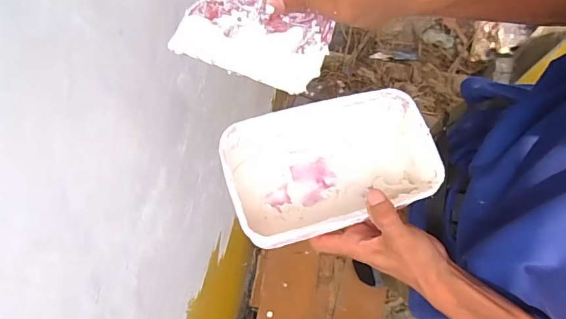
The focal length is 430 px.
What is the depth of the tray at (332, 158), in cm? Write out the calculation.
Edges: (229, 194), (430, 132)
Actual span ≈ 20.1 cm
Span in the image = √((430 - 229)² + (194 - 132)²) = 210 px
Distance from the camera = focal length × actual span / span in the image = 430 × 20.1 / 210 = 41.2 cm
